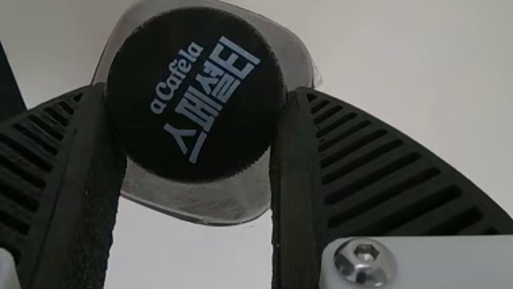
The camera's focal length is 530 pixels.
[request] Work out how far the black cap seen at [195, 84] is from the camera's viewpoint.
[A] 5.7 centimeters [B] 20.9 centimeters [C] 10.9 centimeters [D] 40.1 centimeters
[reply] C
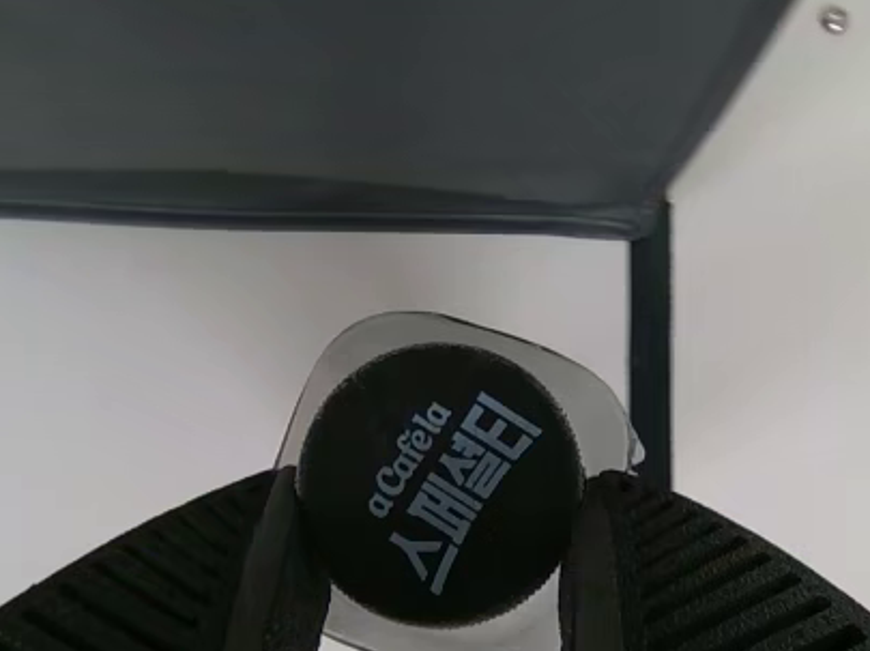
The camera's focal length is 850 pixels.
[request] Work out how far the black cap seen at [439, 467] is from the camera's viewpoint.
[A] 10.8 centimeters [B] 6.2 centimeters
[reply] A
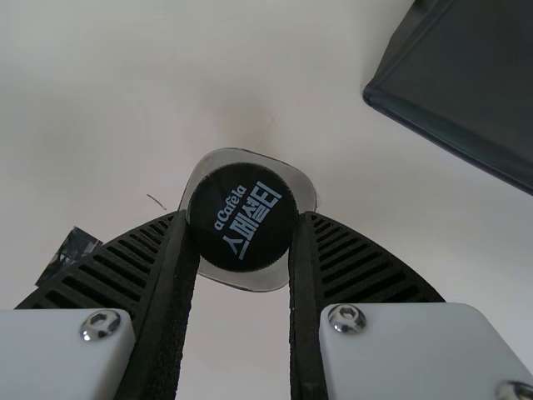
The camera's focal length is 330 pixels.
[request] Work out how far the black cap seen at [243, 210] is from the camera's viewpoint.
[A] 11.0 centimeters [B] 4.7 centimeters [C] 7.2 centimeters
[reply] A
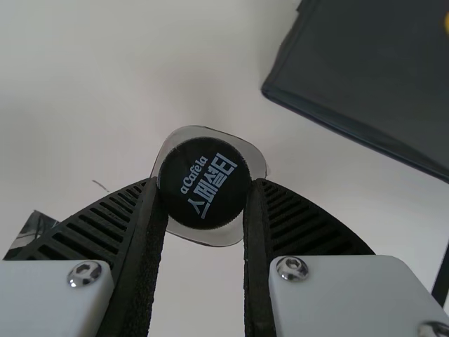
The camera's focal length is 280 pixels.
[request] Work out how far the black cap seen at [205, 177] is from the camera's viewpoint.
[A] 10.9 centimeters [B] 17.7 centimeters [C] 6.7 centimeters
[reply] A
